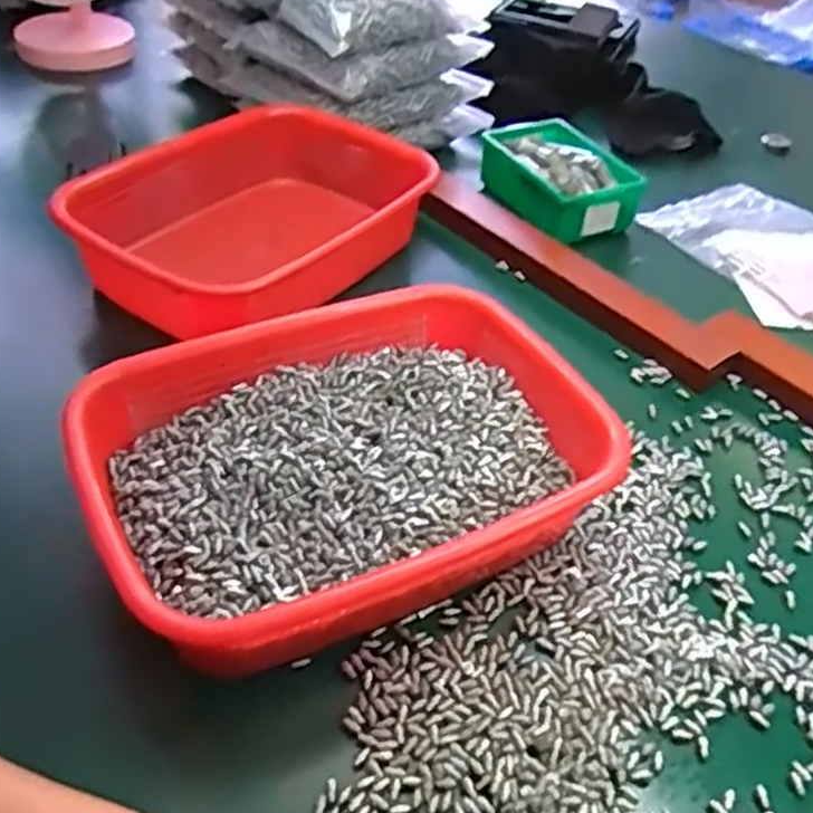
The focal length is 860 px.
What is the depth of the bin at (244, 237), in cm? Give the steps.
Edges: (91, 284), (433, 157)
Physical span ≈ 30.7 cm
Span in pixels = √((433 − 91)² + (284 − 157)²) = 365 px
Depth = focal length × physical span / span in pixels = 860 × 30.7 / 365 = 72.3 cm
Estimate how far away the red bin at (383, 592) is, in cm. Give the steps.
Edges: (99, 560), (599, 395)
Physical span ≈ 30.7 cm
Span in pixels = √((599 − 99)² + (560 − 395)²) = 527 px
Depth = focal length × physical span / span in pixels = 860 × 30.7 / 527 = 50.1 cm
